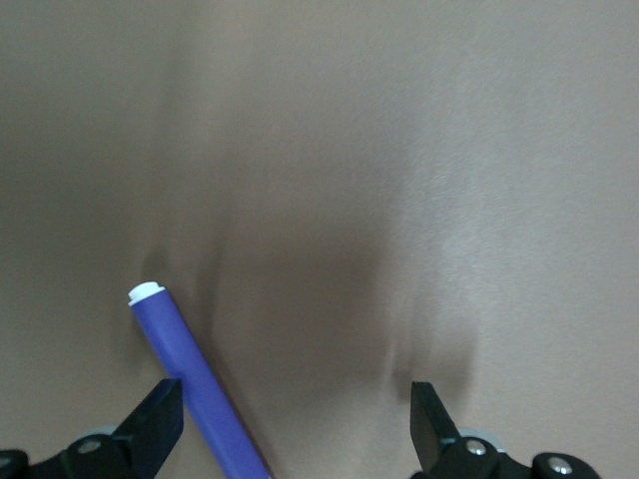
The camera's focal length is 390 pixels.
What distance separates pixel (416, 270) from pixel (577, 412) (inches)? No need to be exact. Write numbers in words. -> Three inches
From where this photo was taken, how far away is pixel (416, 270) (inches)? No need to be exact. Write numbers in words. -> Six inches
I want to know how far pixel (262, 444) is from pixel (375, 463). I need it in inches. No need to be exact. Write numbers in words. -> Two inches
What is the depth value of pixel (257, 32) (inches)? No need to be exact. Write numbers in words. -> Six inches
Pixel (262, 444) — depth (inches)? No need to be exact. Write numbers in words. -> Six inches
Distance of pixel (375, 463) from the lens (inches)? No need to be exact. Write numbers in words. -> Six inches
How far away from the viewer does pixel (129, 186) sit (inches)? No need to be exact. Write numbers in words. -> Six inches
